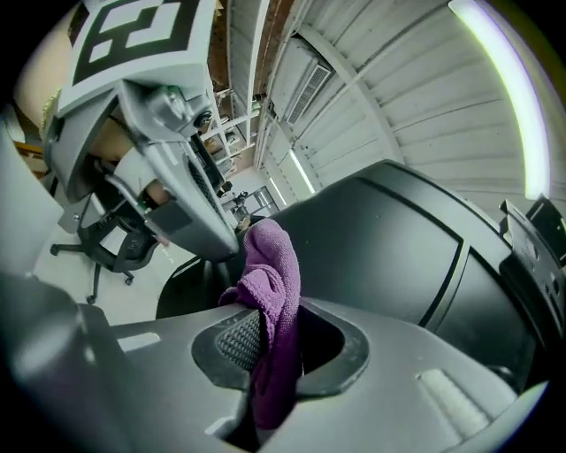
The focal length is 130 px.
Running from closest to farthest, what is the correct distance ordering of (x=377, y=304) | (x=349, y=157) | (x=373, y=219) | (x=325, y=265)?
1. (x=377, y=304)
2. (x=325, y=265)
3. (x=373, y=219)
4. (x=349, y=157)

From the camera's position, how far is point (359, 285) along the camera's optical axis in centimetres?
12.9

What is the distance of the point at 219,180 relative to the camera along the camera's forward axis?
535 mm

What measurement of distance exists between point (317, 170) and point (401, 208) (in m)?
2.896

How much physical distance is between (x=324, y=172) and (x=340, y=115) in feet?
3.995

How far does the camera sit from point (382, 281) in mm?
123

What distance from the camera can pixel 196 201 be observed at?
70 millimetres

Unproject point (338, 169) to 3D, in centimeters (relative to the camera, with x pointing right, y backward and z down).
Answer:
(99.8, -219.2, -104.2)

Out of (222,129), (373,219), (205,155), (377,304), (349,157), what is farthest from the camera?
(349,157)

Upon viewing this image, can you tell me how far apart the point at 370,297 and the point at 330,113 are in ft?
7.703

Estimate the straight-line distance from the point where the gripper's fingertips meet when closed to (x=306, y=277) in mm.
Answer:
56

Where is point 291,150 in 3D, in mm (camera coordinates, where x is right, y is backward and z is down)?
(168, -2397, -1495)

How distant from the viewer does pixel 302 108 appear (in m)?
1.649

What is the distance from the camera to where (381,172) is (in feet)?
0.884

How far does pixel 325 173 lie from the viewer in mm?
2567

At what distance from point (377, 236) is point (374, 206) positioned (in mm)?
66

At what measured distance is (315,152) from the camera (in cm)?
244.8

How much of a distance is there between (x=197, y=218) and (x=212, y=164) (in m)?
0.509

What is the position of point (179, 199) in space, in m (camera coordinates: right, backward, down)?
(-0.055, -0.059, -0.015)

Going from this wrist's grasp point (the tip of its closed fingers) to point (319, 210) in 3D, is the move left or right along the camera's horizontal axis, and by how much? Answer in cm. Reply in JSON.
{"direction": "right", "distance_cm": 7.1}

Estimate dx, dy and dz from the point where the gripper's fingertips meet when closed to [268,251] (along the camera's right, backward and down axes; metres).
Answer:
(-0.005, -0.005, -0.032)

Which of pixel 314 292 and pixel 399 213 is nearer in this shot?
pixel 314 292

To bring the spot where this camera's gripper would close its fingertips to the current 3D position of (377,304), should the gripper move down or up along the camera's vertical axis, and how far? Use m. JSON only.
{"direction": "down", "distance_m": 0.027}

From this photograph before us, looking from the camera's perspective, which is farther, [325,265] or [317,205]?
[317,205]

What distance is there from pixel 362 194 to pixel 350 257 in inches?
5.49

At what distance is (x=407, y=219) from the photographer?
16.5 centimetres

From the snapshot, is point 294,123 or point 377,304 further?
point 294,123
